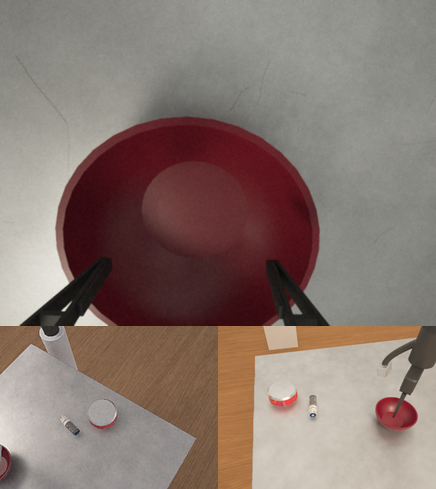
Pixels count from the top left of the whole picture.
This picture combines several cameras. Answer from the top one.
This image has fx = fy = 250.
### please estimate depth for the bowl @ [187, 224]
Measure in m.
0.139

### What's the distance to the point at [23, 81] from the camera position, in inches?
4.8

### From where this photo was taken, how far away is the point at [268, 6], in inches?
4.6

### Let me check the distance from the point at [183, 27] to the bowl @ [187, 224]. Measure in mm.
101

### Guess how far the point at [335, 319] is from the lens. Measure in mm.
163

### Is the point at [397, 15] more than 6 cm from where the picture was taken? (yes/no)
Yes.

